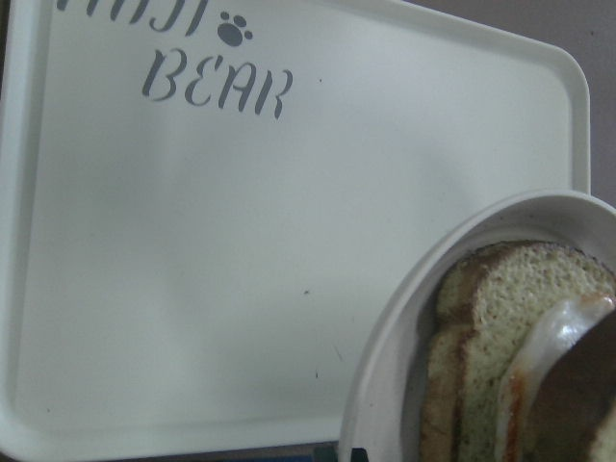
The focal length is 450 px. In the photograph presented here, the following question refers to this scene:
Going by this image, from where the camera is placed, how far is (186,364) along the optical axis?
242 millimetres

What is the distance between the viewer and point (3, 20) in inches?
8.75

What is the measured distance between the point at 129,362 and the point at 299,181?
0.14 meters

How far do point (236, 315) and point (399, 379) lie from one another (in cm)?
10.7

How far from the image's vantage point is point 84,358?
226 millimetres

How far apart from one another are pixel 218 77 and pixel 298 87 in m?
0.05

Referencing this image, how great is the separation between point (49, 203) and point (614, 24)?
448 mm

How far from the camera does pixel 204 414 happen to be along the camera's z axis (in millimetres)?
242

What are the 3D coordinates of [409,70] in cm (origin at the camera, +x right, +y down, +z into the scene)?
(6.8, -10.9, 30.0)

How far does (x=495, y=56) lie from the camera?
32.8 centimetres

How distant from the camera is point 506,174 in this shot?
325 millimetres

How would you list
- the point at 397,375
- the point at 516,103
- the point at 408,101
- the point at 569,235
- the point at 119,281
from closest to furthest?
1. the point at 397,375
2. the point at 569,235
3. the point at 119,281
4. the point at 408,101
5. the point at 516,103

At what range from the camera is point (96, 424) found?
0.740 feet

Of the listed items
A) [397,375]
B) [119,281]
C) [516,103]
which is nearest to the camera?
[397,375]

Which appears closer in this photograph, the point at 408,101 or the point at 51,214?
the point at 51,214

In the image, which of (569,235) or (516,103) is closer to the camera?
(569,235)

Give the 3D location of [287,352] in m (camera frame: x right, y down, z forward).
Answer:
(-0.012, 0.069, 0.259)

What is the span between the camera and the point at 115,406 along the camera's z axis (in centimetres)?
22.9

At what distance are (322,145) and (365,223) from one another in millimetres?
55

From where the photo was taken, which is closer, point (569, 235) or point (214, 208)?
point (569, 235)

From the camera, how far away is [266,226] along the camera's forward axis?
259 millimetres

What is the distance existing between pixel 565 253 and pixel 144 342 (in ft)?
0.67

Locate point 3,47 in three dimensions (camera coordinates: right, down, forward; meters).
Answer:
(-0.152, -0.093, 0.222)
